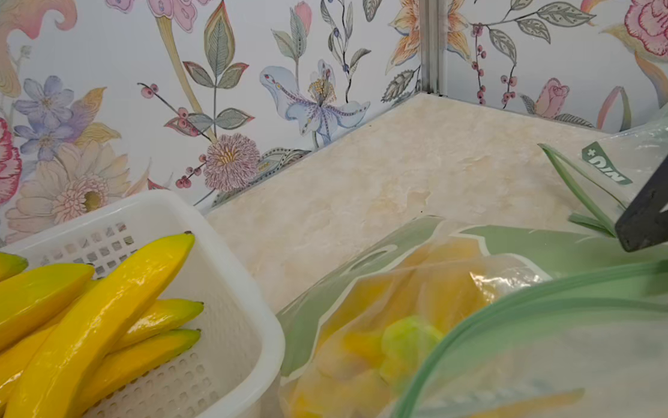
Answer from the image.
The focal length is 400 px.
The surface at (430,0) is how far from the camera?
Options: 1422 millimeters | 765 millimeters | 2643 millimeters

765 millimeters

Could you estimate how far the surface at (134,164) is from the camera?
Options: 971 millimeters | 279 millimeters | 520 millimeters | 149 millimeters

520 millimeters

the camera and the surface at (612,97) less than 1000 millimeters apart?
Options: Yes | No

Yes

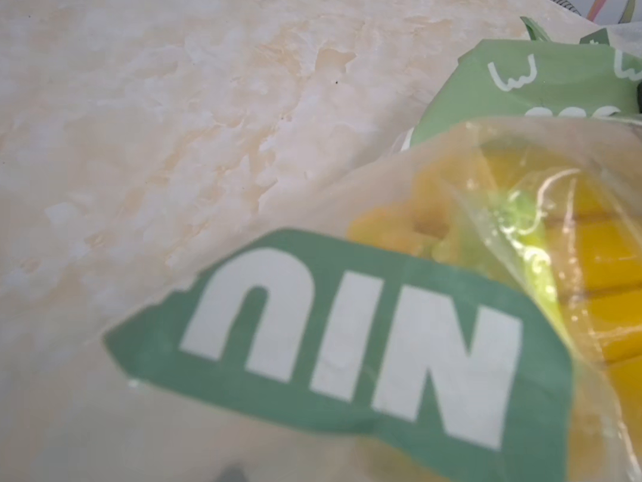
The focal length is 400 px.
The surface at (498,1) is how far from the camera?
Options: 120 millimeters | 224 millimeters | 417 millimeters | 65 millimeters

417 millimeters

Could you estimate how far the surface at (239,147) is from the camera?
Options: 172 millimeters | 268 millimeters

268 millimeters

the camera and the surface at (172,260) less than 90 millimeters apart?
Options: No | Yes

No

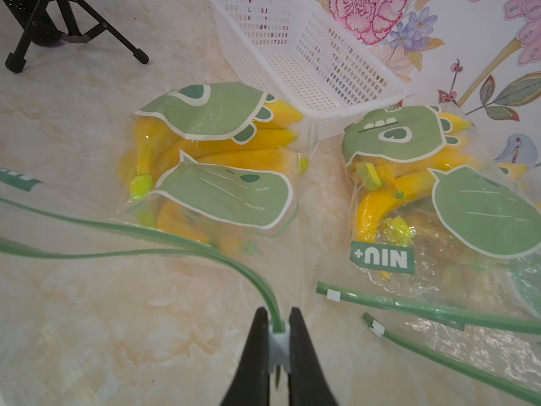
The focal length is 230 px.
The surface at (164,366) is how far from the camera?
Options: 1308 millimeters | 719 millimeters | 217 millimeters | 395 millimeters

217 millimeters

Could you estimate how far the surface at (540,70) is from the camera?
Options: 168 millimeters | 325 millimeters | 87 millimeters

325 millimeters

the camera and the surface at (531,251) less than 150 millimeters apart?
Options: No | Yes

No

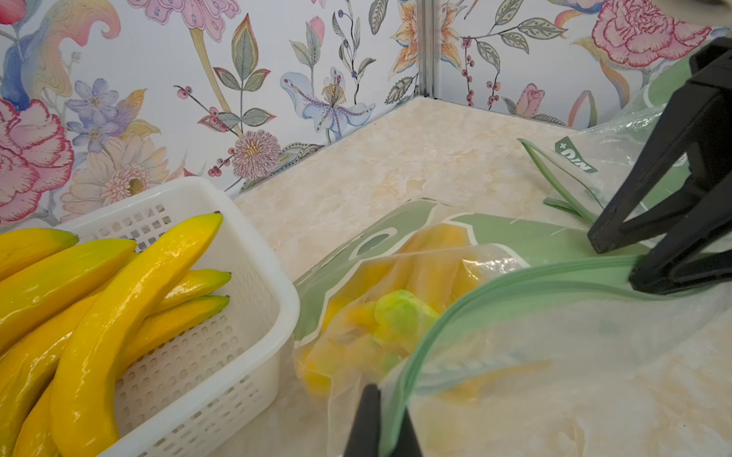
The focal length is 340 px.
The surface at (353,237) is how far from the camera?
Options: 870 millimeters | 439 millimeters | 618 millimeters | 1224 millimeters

439 millimeters

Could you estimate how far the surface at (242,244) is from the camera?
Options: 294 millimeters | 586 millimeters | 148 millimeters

294 millimeters

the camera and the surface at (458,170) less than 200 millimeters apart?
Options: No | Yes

No

